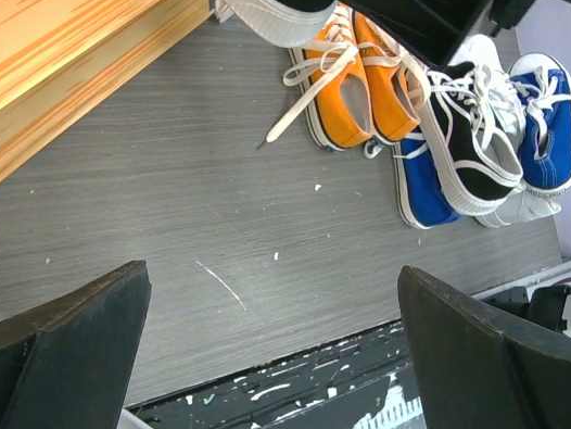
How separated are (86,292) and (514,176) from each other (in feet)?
1.637

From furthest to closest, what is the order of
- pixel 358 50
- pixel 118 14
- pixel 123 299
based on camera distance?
1. pixel 358 50
2. pixel 118 14
3. pixel 123 299

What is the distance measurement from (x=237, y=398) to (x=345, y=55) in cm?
40.4

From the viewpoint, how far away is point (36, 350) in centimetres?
7.7

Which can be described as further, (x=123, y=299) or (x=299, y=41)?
(x=299, y=41)

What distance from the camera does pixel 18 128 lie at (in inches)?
14.79

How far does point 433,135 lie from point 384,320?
9.97 inches

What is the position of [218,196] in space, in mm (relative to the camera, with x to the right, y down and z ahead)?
(-75, -20, 477)

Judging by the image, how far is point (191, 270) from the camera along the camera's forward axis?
0.451m

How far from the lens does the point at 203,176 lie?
47.2 centimetres

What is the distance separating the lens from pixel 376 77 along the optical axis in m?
0.535

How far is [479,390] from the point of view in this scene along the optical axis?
9.1cm

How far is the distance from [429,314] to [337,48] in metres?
0.437

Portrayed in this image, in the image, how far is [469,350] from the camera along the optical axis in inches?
3.76

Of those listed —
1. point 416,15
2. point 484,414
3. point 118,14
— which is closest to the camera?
point 484,414

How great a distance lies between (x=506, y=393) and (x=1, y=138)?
0.422 metres

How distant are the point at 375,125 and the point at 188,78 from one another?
9.17 inches

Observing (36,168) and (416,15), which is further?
(36,168)

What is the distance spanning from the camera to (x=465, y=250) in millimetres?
664

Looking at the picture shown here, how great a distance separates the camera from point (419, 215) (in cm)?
58.6

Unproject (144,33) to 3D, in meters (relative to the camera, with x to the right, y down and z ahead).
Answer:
(-0.143, -0.185, 0.432)

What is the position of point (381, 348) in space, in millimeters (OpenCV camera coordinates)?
(127, 176, 558)

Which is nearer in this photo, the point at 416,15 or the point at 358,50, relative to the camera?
the point at 416,15
